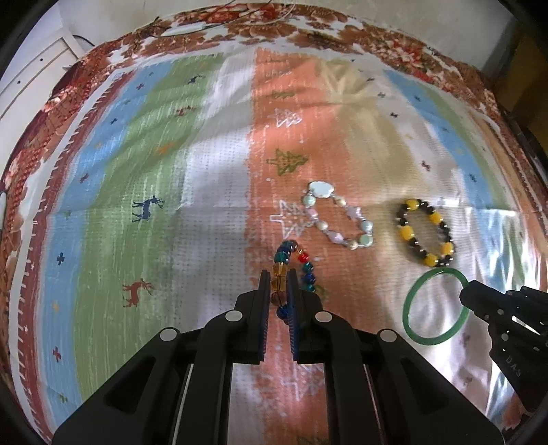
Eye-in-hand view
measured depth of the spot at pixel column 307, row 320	75mm
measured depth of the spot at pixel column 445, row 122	308mm
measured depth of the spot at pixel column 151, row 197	181mm
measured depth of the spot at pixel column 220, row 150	210mm
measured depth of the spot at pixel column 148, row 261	157mm
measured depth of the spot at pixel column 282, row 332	145mm
